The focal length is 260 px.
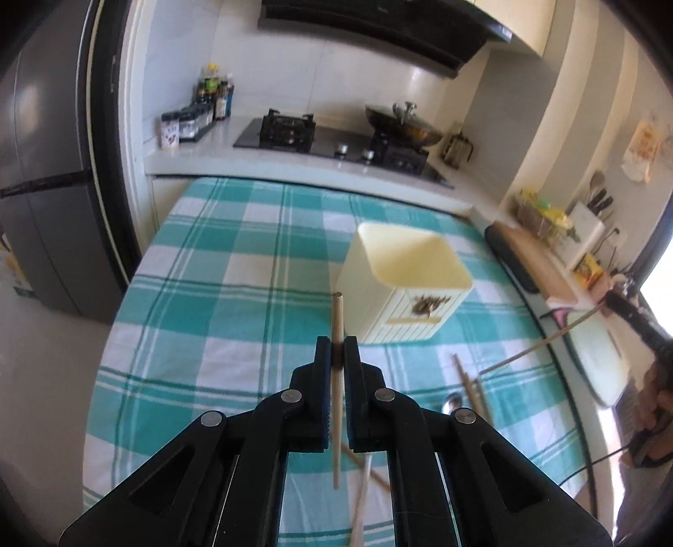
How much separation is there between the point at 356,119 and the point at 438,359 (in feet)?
3.578

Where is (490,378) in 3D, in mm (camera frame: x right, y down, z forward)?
(270, 173, 367)

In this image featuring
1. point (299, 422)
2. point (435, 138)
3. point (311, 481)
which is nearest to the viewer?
point (299, 422)

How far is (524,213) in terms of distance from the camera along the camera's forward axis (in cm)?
78.1

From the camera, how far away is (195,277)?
14.67 inches

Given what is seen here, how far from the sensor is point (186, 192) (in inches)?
20.80

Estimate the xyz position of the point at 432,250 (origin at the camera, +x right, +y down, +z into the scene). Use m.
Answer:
(0.159, -0.045, 0.399)

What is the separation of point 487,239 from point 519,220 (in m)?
0.325

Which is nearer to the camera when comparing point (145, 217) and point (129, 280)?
point (145, 217)

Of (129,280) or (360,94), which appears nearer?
(129,280)

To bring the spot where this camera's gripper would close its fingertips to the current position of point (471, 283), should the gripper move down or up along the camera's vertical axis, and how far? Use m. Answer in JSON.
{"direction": "up", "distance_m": 0.028}

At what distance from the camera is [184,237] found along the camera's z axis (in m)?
0.427

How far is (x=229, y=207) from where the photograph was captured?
521 mm

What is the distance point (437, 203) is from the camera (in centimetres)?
74.4

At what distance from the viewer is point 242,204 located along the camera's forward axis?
541mm

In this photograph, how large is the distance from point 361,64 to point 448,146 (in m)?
0.585

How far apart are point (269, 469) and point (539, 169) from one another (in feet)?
4.005

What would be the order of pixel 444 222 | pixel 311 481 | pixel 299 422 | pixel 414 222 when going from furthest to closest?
pixel 444 222 → pixel 414 222 → pixel 311 481 → pixel 299 422

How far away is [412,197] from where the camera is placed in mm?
725

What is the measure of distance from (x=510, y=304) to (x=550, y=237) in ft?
1.665

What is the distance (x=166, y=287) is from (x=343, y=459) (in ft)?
1.139

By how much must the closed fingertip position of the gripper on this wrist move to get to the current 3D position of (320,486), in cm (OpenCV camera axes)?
(-1.5, 19.2, 8.6)

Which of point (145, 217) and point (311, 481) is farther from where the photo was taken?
point (145, 217)

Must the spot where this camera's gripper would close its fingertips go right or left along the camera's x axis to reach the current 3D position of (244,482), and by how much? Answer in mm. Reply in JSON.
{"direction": "left", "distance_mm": 20}

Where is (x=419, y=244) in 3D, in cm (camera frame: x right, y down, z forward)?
(13.6, -5.4, 39.8)

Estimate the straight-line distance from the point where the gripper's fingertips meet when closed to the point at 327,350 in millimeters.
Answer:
30

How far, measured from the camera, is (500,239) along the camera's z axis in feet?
2.082
